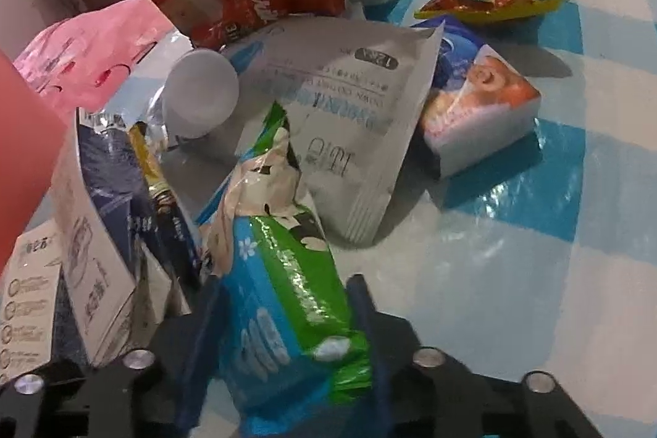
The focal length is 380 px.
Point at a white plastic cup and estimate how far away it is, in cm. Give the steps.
Location: (201, 90)
Edges: (200, 49), (200, 136)
Size in pixels = 136 - 49 = 87 px
True size ≈ 4.4 cm
Depth = focal length × true size / size in pixels = 380 × 4.4 / 87 = 19.2 cm
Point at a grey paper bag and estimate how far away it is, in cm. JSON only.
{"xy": [347, 110], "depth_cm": 17.0}
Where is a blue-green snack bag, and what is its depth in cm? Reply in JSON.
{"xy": [288, 307], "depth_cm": 10.0}
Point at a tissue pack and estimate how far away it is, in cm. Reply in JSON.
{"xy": [477, 110], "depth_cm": 14.2}
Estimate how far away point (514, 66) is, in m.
0.18
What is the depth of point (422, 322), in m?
0.13
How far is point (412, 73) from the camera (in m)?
0.16
